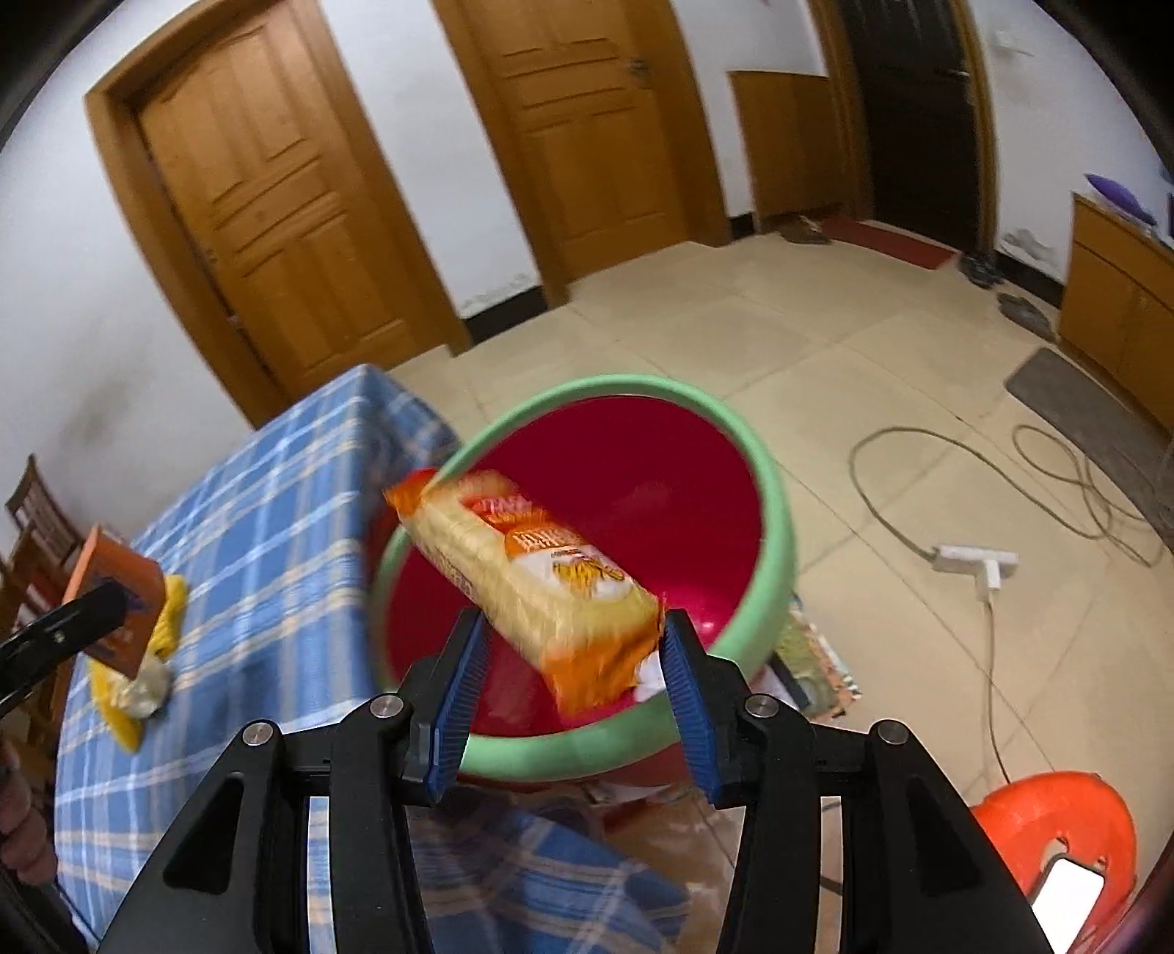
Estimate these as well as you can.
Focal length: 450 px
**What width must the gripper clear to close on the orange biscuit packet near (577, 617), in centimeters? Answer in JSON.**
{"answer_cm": 3.3}

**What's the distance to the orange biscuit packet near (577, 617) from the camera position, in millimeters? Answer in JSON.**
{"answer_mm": 102}

